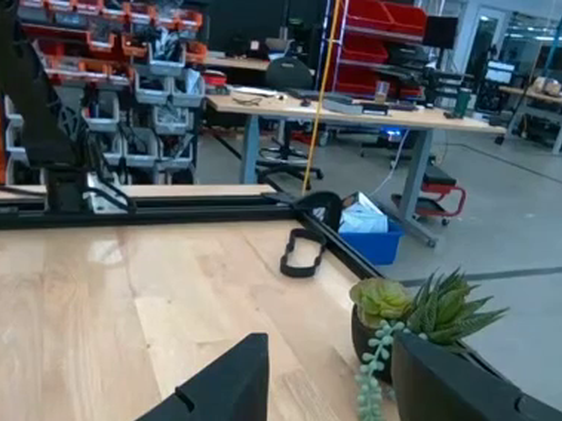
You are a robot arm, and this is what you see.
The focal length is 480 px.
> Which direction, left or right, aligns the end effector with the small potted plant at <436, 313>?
right
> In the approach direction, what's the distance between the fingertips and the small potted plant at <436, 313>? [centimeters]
29 centimetres
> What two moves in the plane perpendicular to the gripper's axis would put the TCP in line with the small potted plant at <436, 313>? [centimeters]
13 centimetres right, then 13 centimetres down
